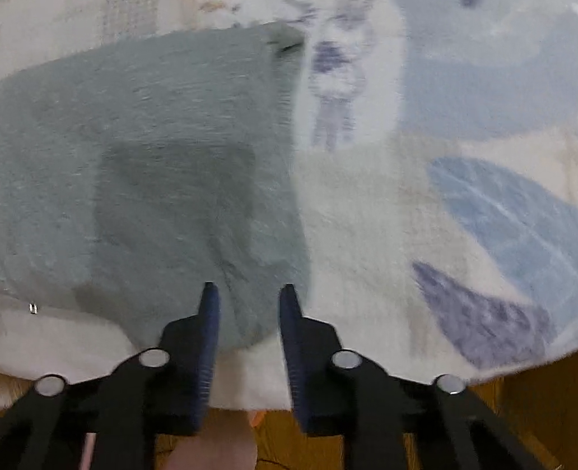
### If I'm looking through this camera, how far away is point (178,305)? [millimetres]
222 mm

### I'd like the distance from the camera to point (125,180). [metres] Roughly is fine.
0.21 m

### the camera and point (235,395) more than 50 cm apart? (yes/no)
no

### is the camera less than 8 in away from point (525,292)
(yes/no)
no

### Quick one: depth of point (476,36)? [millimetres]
234 mm

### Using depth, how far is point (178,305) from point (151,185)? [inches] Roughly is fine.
3 in

